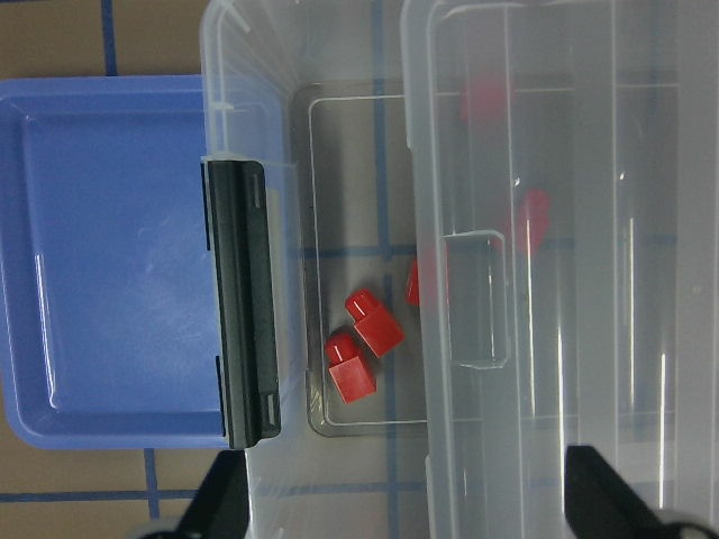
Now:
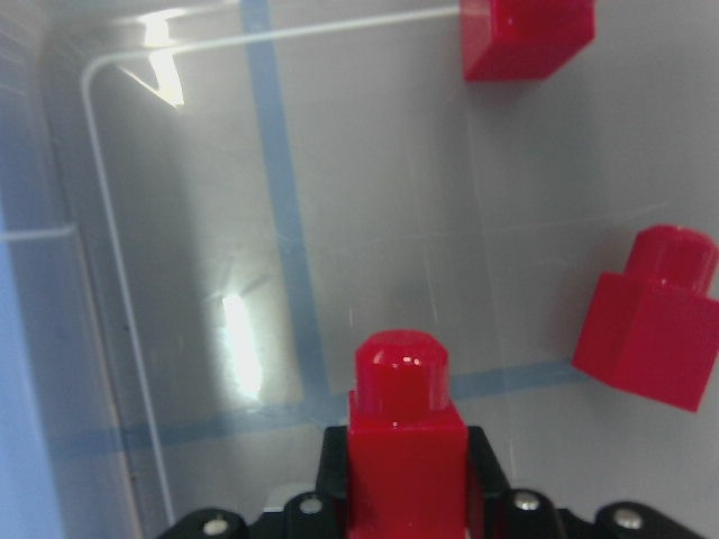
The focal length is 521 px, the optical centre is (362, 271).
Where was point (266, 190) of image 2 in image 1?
[374, 158]
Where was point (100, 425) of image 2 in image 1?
[298, 244]
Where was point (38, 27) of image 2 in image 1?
[297, 85]
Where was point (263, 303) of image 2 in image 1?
[366, 204]
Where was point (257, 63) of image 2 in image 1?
[377, 106]
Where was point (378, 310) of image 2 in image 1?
[413, 212]
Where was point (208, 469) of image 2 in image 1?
[335, 270]
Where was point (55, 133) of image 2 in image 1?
[294, 126]
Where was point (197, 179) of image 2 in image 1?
[347, 150]
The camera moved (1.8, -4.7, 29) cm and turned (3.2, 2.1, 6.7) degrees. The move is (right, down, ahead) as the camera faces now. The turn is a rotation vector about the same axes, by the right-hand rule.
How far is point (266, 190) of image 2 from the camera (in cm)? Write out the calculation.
Same point in image 1: (374, 158)
Lens distortion: small
Without the rotation = (374, 158) rotated by (-3.2, -2.1, -6.7) degrees = (343, 189)
Disparity in x = 343 − 266 = 77 px
Pixels from centre = 343 − 362 = -19 px
Depth = (focal length × move right − pixels from centre × move ahead) / disparity = (521 × 1.8 − (-19) × 29) / 77 = (937.8 − (-551)) / 77 = 1488.8 / 77 = 19.3 cm
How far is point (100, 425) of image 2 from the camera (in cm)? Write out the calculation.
Same point in image 1: (298, 244)
Lens distortion: small
Without the rotation = (298, 244) rotated by (-3.2, -2.1, -6.7) degrees = (278, 282)
Disparity in x = 278 − 100 = 178 px
Pixels from centre = 278 − 362 = -84 px
Depth = (focal length × move right − pixels from centre × move ahead) / disparity = (521 × 1.8 − (-84) × 29) / 178 = (937.8 − (-2436)) / 178 = 3373.8 / 178 = 19.0 cm
